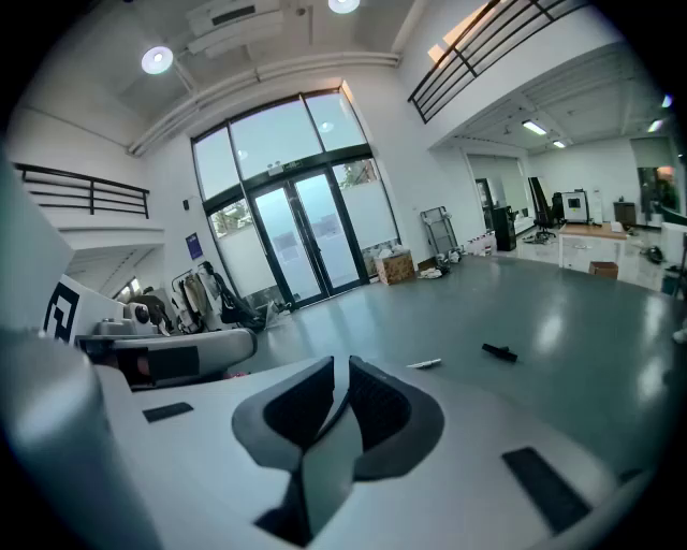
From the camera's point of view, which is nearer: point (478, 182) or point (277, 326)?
Point (277, 326)

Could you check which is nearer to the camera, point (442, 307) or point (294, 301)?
Point (442, 307)

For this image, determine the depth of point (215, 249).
About 8.5 feet

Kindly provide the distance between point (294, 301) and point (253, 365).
About 5.0 feet

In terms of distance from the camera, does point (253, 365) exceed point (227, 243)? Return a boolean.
False

